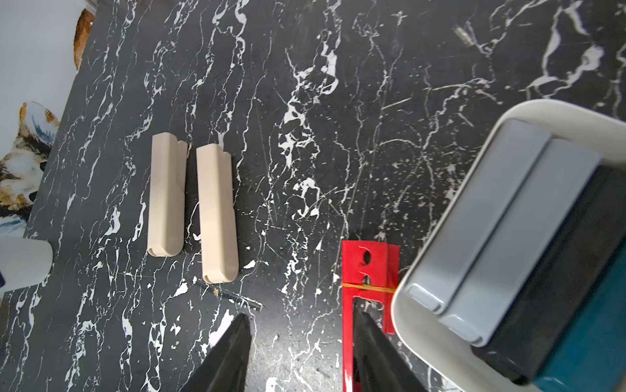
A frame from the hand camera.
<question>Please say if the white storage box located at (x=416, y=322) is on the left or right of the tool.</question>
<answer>Right.</answer>
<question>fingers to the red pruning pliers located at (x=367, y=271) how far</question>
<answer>Approximately 4.1 in.</answer>
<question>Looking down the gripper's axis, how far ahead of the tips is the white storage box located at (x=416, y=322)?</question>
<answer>Approximately 1.8 in.</answer>
